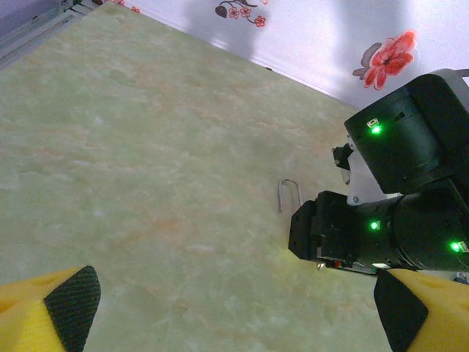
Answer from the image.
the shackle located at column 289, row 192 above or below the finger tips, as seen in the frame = above
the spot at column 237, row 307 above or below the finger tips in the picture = below
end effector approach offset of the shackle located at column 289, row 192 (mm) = 269
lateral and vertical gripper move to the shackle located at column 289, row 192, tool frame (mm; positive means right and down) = 70, 142
